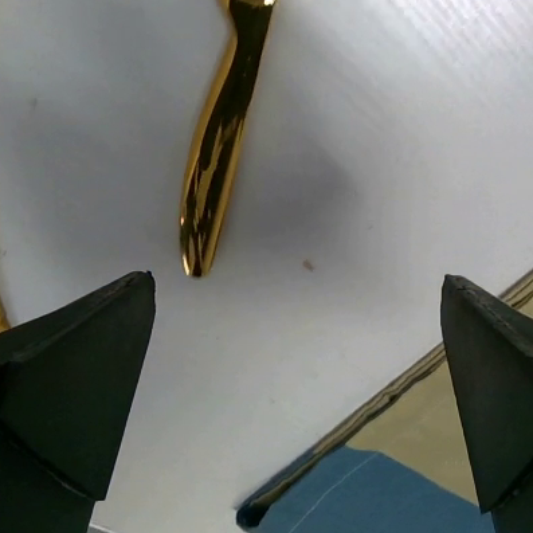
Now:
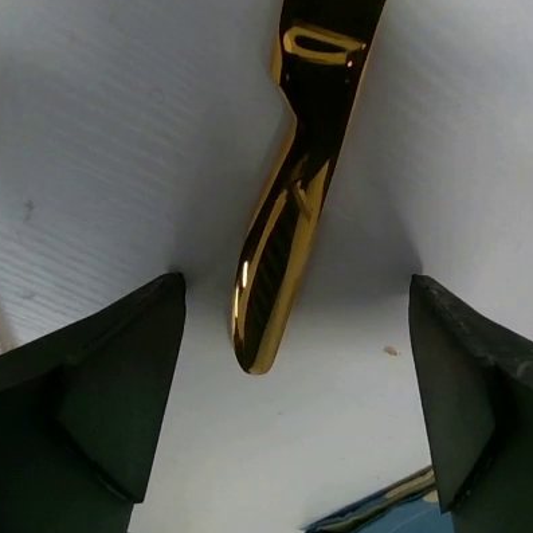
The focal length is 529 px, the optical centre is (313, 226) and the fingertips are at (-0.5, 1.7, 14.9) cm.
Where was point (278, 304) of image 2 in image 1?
[220, 202]
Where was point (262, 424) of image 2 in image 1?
[199, 350]
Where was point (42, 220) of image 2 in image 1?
[42, 116]
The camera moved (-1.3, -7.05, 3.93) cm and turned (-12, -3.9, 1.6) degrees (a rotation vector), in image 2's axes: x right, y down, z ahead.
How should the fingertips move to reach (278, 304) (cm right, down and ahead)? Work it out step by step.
Same point in image 1: (220, 202)
Lens distortion: small
With the camera's turn undone = (220, 202) rotated by (12, 3.9, -1.6) degrees = (252, 91)
Disparity in y = 91 - 304 = -213 px
Pixels from centre = 91 - 226 = -135 px
Depth = (focal length * move down - pixels from centre * move ahead) / disparity = (529 * (-7.05) - (-135) * 3.93) / (-213) = (-3729.45 - (-530.55)) / (-213) = -3198.9 / (-213) = 15.0 cm
Right of the camera = (x - centre x) * depth / focal length = (278 - 313) * 15.0 / 529 = -1.0 cm
Down from the camera = (y - centre y) * depth / focal length = (304 - 226) * 15.0 / 529 = 2.2 cm
From the fingertips = (right, down, depth) - fingertips = (-1.0, 2.2, 15.0) - (-0.5, 1.7, 14.9) = (-0.5, 0.5, 0.1) cm
Between the fingers? yes
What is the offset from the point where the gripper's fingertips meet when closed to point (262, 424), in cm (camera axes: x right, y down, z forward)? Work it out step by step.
Same point in image 1: (199, 350)
Lens distortion: small
With the camera's turn undone = (199, 350) rotated by (12, 3.9, -1.6) degrees = (241, 239)
Disparity in y = 239 - 424 = -185 px
Pixels from centre = 239 - 226 = 13 px
Depth = (focal length * move down - pixels from centre * move ahead) / disparity = (529 * (-7.05) - 13 * 3.93) / (-185) = (-3729.45 - 51.09) / (-185) = -3780.54 / (-185) = 20.4 cm
Right of the camera = (x - centre x) * depth / focal length = (262 - 313) * 20.4 / 529 = -2.0 cm
Down from the camera = (y - centre y) * depth / focal length = (424 - 226) * 20.4 / 529 = 7.6 cm
From the fingertips = (right, down, depth) - fingertips = (-2.0, 7.6, 20.4) - (-0.5, 1.7, 14.9) = (-1.5, 5.9, 5.5) cm
Between the fingers? no
